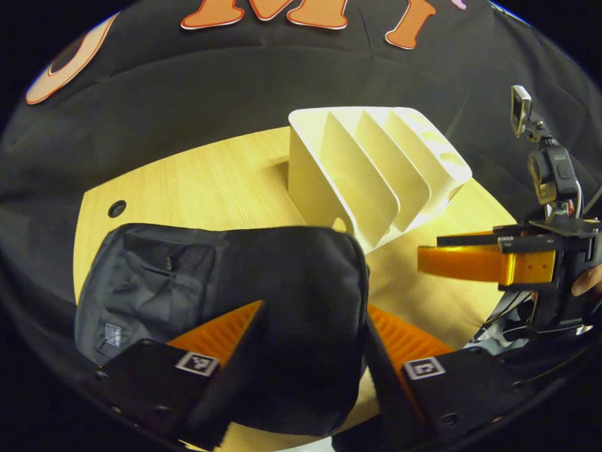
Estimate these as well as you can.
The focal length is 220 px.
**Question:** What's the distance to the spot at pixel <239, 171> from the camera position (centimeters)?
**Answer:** 50.6 cm

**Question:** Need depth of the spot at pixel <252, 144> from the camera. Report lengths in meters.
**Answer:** 0.577 m

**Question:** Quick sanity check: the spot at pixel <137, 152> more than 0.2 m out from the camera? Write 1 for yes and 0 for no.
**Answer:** 1

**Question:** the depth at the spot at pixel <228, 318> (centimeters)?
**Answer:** 12.4 cm

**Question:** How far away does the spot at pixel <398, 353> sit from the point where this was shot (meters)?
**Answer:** 0.080 m

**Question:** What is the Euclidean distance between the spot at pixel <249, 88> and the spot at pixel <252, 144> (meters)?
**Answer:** 0.185 m

